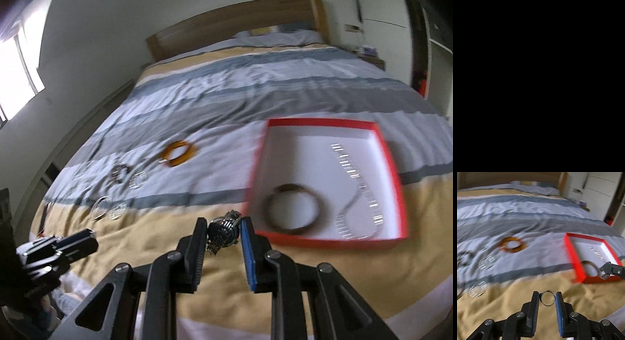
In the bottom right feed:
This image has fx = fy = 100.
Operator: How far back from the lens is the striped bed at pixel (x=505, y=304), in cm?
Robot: The striped bed at pixel (x=505, y=304) sits about 18.6 cm away.
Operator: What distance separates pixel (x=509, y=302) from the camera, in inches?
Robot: The camera is 7.5 in from pixel (x=509, y=302).
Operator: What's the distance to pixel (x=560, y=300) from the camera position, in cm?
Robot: I'd estimate 9.6 cm.
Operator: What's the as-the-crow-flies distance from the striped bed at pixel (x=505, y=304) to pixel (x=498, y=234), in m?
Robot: approx 0.272 m
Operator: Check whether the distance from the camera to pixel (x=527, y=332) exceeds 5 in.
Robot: no
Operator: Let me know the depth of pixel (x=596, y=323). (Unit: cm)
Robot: Pixel (x=596, y=323) sits about 6.2 cm away.
